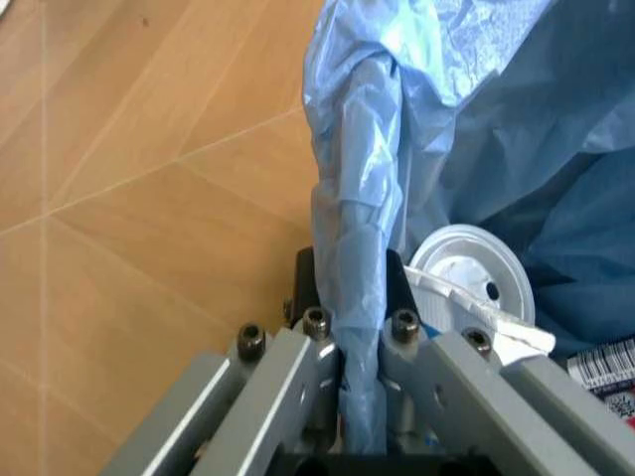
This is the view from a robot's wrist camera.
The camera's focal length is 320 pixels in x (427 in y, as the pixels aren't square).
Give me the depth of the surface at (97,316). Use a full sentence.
From the lens, the surface at (97,316) is about 16.7 inches away.

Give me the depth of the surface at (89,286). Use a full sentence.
From the lens, the surface at (89,286) is about 17.2 inches away.

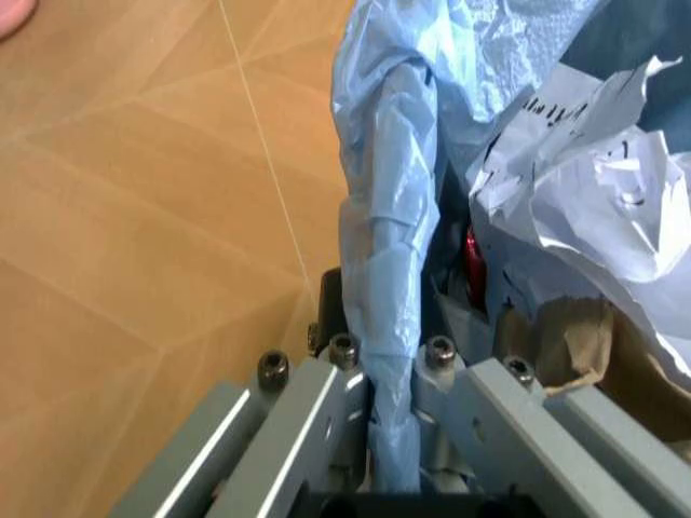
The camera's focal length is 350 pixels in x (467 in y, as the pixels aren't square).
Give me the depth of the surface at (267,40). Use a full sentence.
From the lens, the surface at (267,40) is about 27.5 inches away.

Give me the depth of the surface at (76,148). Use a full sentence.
From the lens, the surface at (76,148) is about 22.9 inches away.

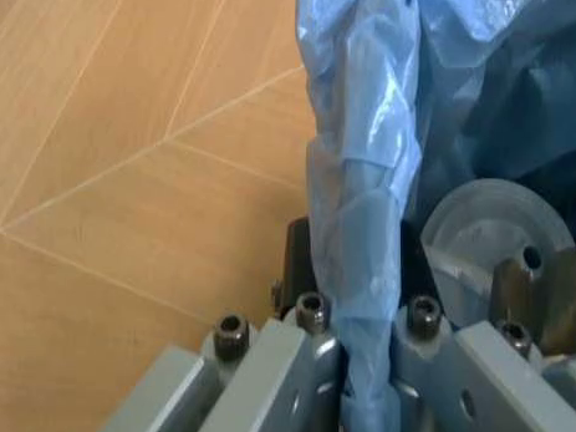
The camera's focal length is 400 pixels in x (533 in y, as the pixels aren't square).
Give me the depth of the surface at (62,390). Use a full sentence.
From the lens, the surface at (62,390) is about 16.1 inches away.

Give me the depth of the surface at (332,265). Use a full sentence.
From the lens, the surface at (332,265) is about 4.0 inches away.

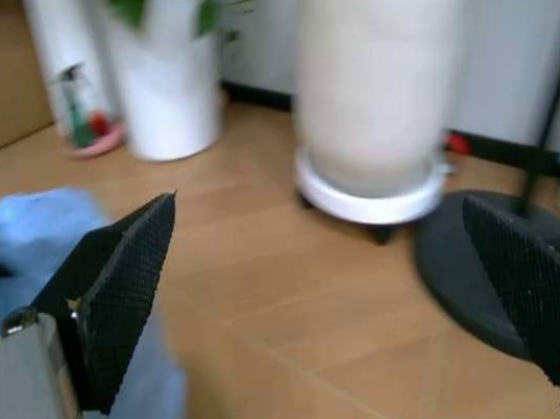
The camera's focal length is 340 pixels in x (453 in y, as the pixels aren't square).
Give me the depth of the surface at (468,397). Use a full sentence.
From the lens, the surface at (468,397) is about 23.1 inches away.

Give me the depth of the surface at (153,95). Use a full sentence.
From the lens, the surface at (153,95) is about 42.9 inches away.

